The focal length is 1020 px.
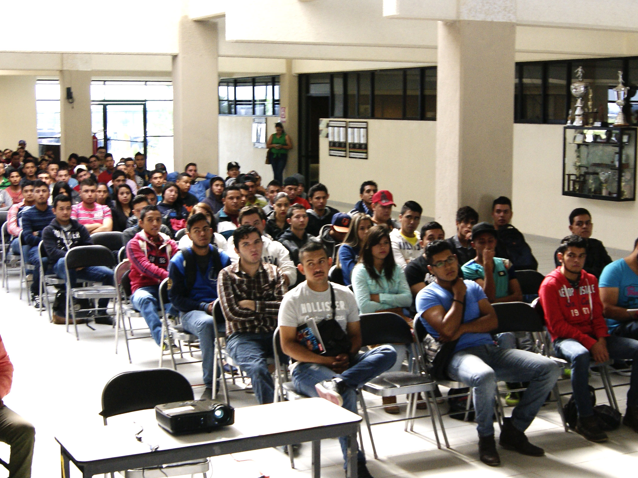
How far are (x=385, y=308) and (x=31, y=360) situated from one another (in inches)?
127

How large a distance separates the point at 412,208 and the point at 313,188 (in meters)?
2.58

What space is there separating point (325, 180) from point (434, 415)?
16493 millimetres

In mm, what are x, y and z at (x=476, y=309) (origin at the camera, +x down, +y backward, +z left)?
(435, -6262, -973)

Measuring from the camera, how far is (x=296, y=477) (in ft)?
18.5

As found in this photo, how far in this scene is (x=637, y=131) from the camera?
1406cm

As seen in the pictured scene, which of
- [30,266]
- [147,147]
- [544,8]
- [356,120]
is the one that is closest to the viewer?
[544,8]

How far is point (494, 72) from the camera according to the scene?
935cm

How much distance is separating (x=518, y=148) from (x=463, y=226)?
25.7ft

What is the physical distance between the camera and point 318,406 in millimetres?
4582

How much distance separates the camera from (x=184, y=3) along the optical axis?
1528cm

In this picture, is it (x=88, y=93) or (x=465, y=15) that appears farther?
(x=88, y=93)

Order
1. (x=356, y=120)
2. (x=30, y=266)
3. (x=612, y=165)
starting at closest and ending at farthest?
(x=30, y=266) → (x=612, y=165) → (x=356, y=120)

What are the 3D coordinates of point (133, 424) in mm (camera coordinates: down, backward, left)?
(794, -4325, 791)

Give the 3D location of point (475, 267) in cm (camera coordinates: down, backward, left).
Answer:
(20, -716, -111)

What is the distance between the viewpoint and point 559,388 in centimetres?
691

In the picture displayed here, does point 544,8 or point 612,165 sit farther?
point 612,165

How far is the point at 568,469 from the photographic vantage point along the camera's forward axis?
5.80m

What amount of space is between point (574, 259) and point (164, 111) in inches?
993

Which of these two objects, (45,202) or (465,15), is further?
(45,202)

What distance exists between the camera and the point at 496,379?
19.8 ft

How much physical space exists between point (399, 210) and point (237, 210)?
819 centimetres

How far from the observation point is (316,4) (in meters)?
11.6
